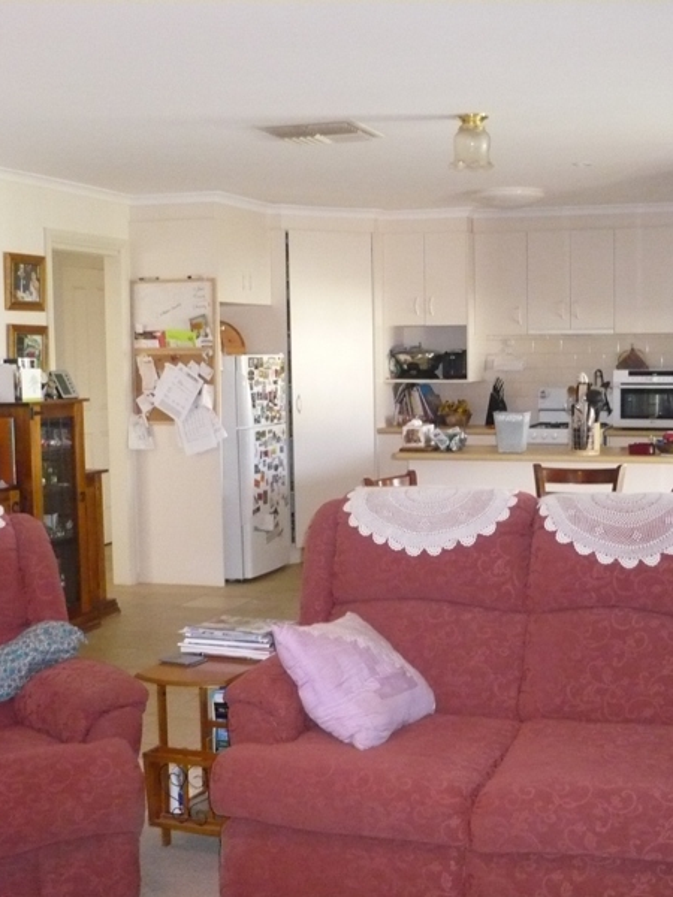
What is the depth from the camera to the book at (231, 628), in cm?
381.3
